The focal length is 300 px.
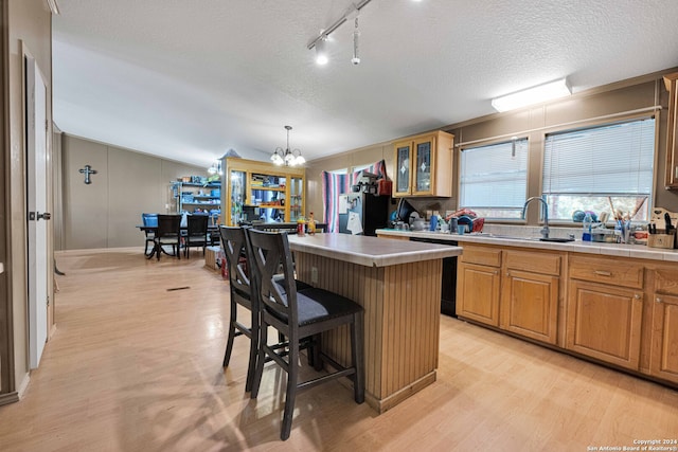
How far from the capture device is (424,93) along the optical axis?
3025mm

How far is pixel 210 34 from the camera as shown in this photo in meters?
2.41

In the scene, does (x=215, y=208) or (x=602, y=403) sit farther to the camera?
(x=215, y=208)

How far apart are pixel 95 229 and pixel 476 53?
915 centimetres

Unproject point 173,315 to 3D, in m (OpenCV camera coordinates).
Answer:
(-1.66, 0.90, 2.97)

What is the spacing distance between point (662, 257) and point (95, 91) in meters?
6.39

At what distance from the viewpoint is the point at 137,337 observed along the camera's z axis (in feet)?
8.09

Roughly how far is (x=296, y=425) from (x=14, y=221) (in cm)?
182

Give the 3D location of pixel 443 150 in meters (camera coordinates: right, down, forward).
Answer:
(1.28, -0.93, 3.64)

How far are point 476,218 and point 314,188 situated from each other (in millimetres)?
3935

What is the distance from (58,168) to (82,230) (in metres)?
1.54

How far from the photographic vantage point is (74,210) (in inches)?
290

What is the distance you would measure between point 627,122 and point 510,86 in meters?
0.98

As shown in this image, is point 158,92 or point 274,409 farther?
point 158,92

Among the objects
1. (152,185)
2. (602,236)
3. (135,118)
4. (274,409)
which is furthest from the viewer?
(152,185)

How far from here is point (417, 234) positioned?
10.6 feet

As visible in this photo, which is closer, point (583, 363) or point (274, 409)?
point (274, 409)

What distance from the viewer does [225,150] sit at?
6.79 meters

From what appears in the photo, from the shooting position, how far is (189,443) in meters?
1.33

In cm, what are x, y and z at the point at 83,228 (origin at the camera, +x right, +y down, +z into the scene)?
(-644, 5, 746)

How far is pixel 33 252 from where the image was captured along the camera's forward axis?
1801 mm

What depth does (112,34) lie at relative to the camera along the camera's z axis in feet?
8.61

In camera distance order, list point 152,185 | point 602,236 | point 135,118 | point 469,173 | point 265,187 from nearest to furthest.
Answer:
point 602,236 → point 469,173 → point 135,118 → point 265,187 → point 152,185
